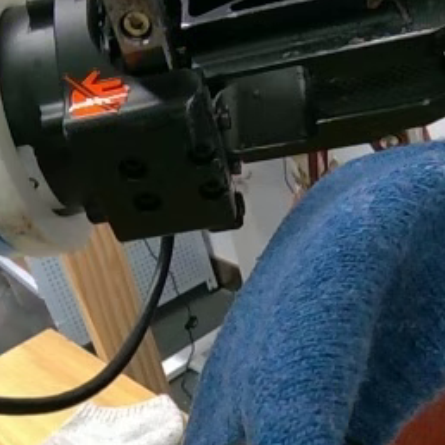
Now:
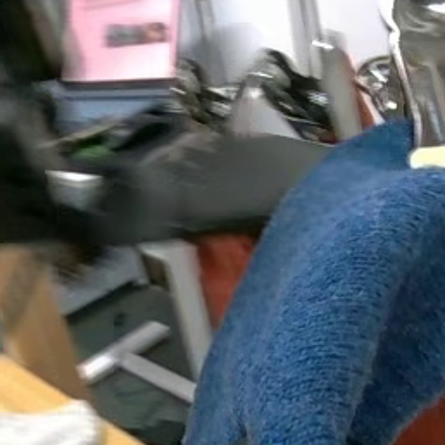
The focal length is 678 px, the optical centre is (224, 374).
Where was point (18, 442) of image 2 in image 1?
[106, 432]
